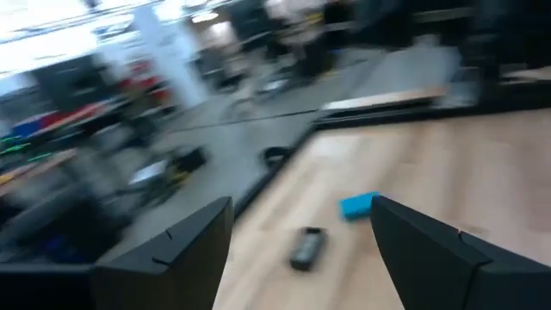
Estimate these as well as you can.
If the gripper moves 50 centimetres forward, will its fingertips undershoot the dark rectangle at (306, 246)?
Nope.
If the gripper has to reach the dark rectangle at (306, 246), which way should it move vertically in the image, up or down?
Down.
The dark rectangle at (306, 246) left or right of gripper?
Right.
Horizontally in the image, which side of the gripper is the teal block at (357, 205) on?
Right.
